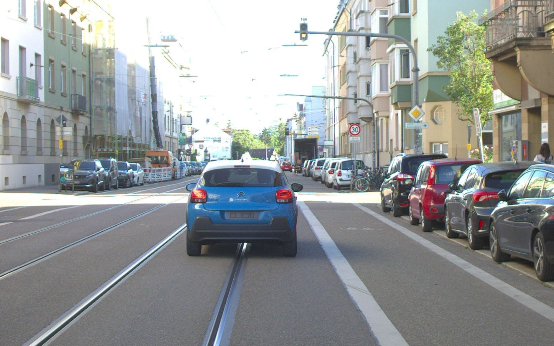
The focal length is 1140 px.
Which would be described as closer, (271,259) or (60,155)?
(271,259)

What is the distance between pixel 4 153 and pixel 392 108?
2597cm

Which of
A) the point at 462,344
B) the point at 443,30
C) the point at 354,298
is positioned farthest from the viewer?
the point at 443,30

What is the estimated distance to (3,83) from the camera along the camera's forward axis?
5244cm

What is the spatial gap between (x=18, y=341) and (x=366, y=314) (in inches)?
137

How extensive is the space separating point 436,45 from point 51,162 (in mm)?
22952

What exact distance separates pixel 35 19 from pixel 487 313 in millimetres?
50633

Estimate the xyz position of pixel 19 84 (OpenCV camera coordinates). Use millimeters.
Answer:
(-12544, -4291, 55628)

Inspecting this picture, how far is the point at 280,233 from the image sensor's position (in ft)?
54.1

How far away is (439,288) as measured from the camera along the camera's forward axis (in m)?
13.7

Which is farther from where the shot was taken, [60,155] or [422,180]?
[60,155]

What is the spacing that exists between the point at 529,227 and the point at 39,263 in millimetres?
6988

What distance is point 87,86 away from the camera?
75.4 m

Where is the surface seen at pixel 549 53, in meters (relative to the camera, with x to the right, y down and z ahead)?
(6.77, -2.96, 28.29)

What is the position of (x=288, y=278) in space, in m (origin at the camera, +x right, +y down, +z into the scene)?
(0.15, 1.32, 14.42)

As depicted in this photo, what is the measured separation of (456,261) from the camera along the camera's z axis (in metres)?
17.3

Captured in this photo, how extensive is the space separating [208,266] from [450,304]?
4544 mm

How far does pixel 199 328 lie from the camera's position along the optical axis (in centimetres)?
1004

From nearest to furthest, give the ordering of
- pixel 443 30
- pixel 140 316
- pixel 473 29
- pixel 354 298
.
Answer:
pixel 140 316 → pixel 354 298 → pixel 473 29 → pixel 443 30

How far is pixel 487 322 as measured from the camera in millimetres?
10964

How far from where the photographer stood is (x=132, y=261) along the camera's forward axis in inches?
650

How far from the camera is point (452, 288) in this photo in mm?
13670

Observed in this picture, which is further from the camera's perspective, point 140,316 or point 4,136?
point 4,136
